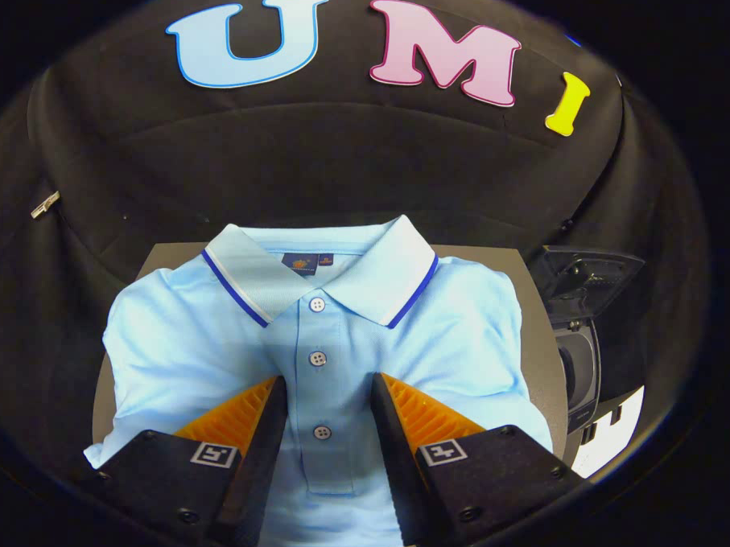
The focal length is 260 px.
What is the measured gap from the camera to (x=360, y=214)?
77.4 cm

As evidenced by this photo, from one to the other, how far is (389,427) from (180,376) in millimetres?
122

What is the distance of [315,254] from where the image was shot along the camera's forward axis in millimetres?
204

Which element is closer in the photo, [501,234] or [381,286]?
[381,286]

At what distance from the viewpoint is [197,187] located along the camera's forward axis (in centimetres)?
54.9

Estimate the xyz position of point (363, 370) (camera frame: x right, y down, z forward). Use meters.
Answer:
(0.000, 0.061, 0.136)

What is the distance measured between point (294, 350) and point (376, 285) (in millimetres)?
67

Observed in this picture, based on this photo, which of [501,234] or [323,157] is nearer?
[323,157]

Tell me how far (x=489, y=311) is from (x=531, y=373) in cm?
7.6

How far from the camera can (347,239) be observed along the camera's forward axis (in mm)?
215

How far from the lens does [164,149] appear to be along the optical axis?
41.7 centimetres

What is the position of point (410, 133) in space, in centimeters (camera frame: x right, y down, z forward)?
(12.4, -39.4, 55.9)

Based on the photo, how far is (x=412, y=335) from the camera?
0.149 meters

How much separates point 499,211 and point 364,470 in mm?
937

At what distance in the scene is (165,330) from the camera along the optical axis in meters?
0.132

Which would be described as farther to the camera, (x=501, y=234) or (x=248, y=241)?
(x=501, y=234)

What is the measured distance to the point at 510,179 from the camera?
2.298 feet
